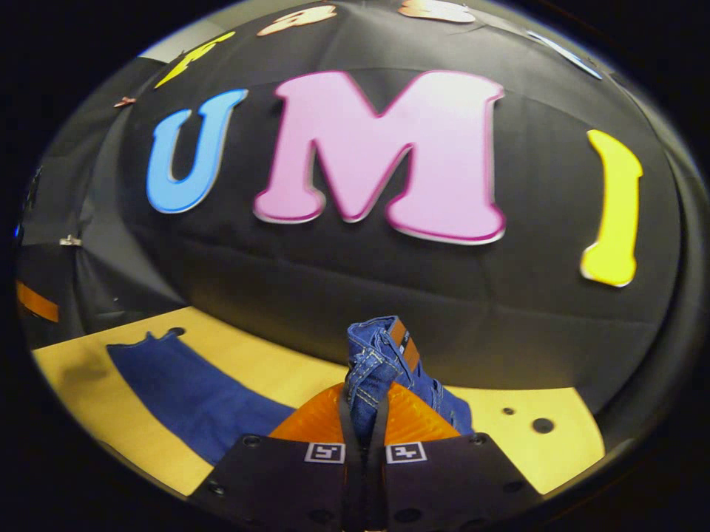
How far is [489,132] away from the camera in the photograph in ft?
0.751

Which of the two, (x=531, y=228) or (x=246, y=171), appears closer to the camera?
(x=531, y=228)

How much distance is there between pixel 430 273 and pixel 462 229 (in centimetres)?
8.8

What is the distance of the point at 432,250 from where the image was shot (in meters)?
0.319

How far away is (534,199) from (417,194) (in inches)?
6.50

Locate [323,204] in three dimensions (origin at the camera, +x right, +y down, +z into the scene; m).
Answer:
(-0.047, -0.104, 0.339)

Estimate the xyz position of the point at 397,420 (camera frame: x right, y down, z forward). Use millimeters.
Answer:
(17, 70, 75)

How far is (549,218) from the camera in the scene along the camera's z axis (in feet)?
0.781

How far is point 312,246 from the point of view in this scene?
0.375 metres

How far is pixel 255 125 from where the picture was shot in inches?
12.17

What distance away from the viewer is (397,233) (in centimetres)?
32.4

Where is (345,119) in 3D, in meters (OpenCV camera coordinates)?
(-0.015, -0.236, 0.276)

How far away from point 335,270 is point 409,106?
30.7 cm

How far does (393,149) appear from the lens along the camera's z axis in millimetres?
279

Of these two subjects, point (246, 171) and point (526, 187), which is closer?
point (526, 187)

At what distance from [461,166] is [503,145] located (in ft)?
0.247

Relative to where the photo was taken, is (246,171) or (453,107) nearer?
(453,107)

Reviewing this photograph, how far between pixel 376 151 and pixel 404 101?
3.84 inches

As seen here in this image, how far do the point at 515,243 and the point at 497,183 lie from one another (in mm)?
96

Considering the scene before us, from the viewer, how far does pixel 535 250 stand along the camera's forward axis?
26.3 cm

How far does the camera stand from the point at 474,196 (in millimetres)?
271
